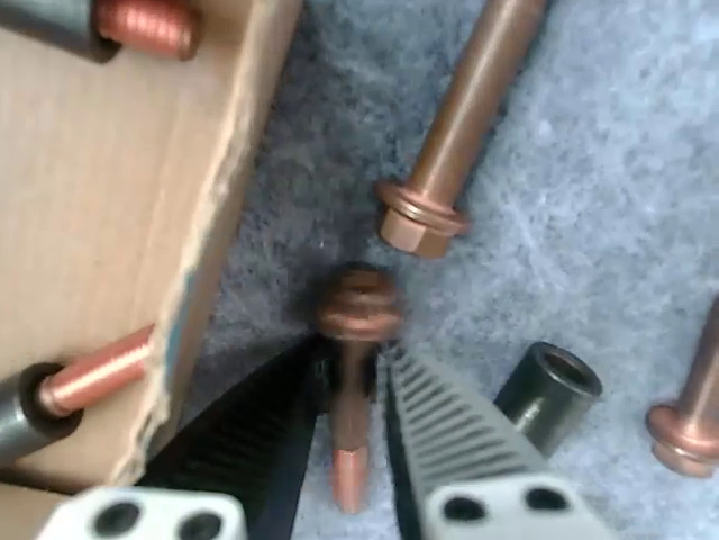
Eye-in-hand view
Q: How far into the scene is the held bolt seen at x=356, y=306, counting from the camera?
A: ~10.1 centimeters
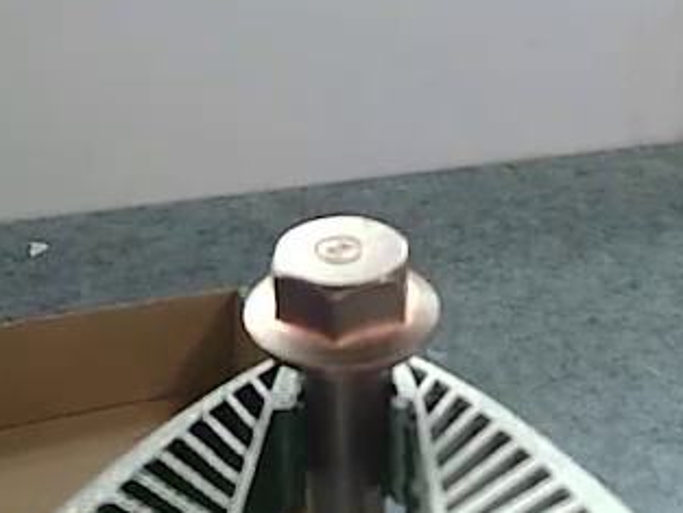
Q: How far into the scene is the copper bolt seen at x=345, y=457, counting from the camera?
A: ~12.0 centimeters
